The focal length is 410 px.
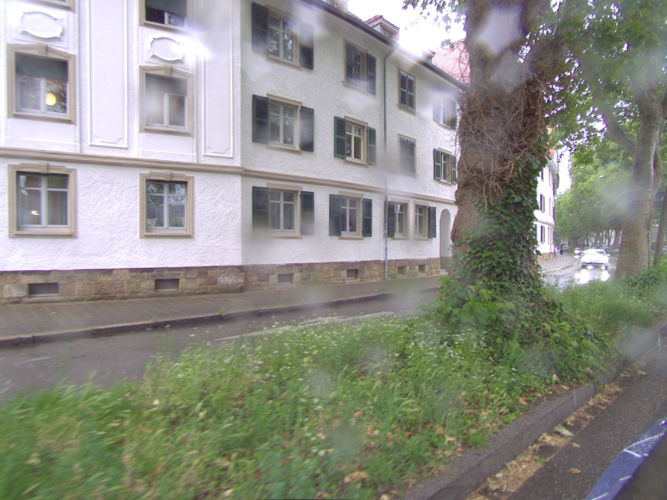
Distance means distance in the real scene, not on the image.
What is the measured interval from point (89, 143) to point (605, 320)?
12.3 metres

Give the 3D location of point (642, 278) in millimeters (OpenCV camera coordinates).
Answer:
(7440, 670, 10556)

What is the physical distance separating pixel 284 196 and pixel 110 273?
6.44 m

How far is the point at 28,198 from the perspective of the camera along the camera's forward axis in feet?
35.2

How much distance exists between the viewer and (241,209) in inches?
523

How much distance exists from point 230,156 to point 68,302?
6.04 metres

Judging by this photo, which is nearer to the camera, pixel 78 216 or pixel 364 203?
pixel 78 216

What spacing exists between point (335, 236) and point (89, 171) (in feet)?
28.3

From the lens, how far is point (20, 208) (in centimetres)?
1046

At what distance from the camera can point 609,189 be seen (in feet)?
185

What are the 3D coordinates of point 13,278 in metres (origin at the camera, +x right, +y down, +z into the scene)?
(-8.19, 0.71, 10.07)

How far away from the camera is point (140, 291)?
11483mm

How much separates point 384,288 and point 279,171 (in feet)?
17.3

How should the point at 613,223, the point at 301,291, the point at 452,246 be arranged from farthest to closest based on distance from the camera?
the point at 613,223, the point at 301,291, the point at 452,246

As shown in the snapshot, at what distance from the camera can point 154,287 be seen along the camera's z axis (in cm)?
1170

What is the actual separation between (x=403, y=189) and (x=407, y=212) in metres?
1.19

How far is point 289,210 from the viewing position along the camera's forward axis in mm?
15215

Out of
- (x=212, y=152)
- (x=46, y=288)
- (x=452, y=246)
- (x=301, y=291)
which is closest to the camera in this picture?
(x=452, y=246)

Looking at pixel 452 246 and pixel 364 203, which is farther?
pixel 364 203

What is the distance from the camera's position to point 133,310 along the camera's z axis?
368 inches

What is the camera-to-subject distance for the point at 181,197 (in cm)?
1260

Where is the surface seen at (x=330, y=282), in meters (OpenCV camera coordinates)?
(-0.13, 1.18, 15.66)

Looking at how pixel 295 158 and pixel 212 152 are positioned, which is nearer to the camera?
pixel 212 152
